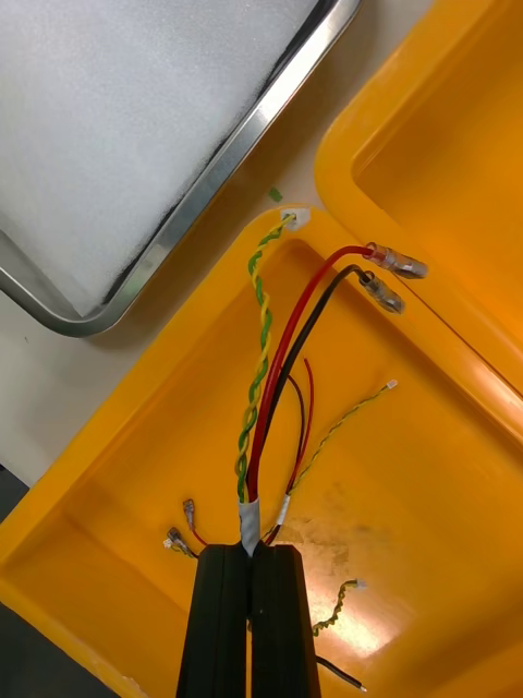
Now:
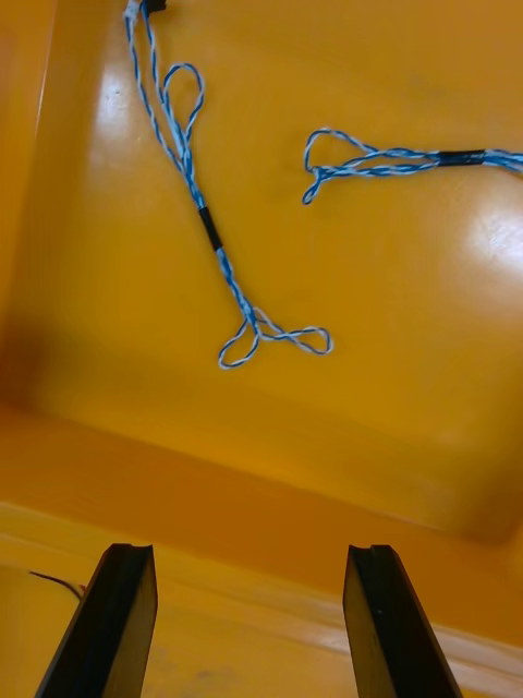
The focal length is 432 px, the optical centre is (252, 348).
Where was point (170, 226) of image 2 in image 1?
out of view
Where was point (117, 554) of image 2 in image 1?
on the gripper
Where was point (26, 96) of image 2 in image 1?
out of view
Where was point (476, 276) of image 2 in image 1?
out of view
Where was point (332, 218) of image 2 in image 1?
out of view
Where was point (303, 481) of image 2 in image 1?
out of view
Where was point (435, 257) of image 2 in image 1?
out of view
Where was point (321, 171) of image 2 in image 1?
out of view
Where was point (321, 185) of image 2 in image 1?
out of view
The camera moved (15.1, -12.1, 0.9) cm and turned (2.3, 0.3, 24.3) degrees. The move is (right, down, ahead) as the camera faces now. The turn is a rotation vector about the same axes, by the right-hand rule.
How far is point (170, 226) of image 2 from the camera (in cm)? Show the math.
Match in image 1: out of view, so can't triangulate
Estimated depth: about 20.2 cm
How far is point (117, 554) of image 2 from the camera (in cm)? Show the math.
Match in image 1: it moves with the camera, so can't triangulate
Estimated depth: about 9.5 cm
